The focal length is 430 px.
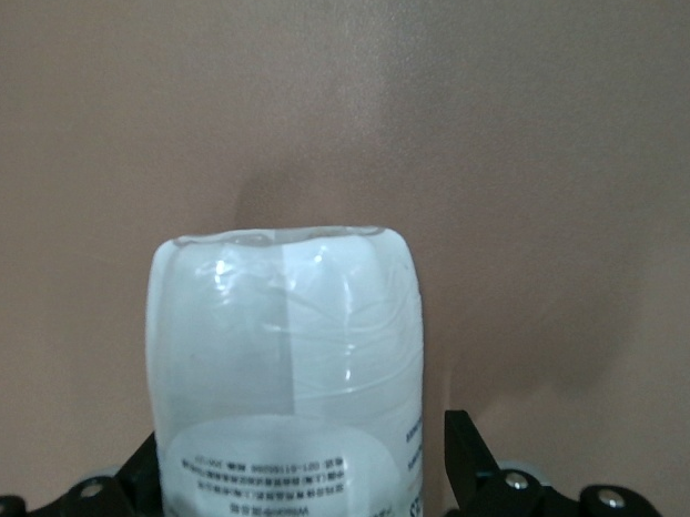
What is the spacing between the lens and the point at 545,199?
144 mm

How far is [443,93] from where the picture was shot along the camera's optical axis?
0.144 metres

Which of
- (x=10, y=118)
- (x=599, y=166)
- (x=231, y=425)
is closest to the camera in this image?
(x=231, y=425)

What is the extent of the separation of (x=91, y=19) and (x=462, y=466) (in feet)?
0.646

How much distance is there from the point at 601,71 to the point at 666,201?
4.7cm

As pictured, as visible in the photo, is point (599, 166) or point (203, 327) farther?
point (599, 166)

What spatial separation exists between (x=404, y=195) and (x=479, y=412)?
0.275 feet

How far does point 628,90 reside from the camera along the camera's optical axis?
0.136m

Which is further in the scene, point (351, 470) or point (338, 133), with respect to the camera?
point (338, 133)

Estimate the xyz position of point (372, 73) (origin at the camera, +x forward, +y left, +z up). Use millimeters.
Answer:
(146, -9, 63)

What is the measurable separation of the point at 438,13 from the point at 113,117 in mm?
122

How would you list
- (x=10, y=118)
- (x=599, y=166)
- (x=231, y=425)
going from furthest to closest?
(x=10, y=118) > (x=599, y=166) > (x=231, y=425)

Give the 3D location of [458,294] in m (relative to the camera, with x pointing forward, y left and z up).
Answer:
(0.152, -0.040, -0.013)

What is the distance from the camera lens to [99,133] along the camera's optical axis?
0.161 m

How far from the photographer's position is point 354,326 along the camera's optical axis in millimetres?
119

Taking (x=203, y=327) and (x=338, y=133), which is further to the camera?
(x=338, y=133)

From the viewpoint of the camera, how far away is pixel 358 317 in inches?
4.73

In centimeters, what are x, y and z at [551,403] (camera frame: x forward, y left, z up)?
(15.3, -7.4, -5.2)

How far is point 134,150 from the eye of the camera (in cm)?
16.0

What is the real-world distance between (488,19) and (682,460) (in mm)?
166

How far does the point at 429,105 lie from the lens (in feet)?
0.475

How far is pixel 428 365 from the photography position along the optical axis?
15.6cm

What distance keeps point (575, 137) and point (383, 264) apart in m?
0.077
